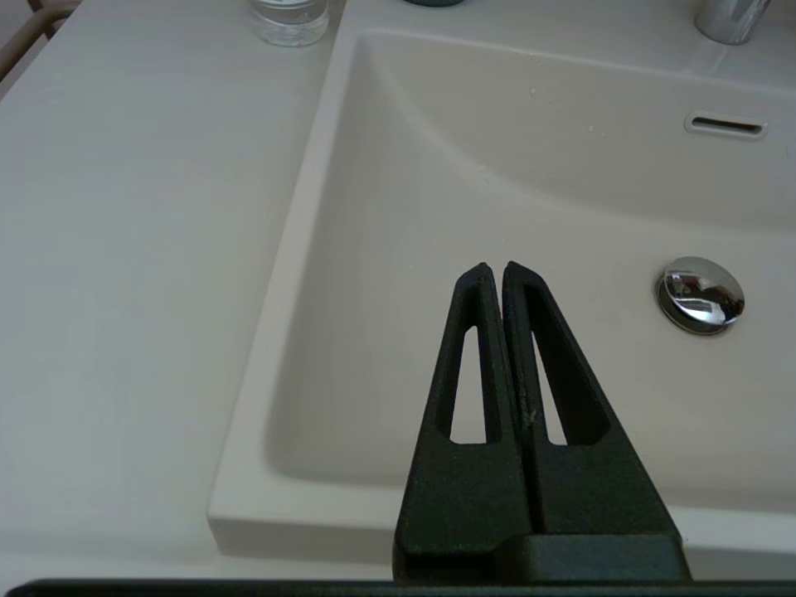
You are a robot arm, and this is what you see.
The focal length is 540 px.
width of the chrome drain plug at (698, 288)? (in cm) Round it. I'd say 7 cm.
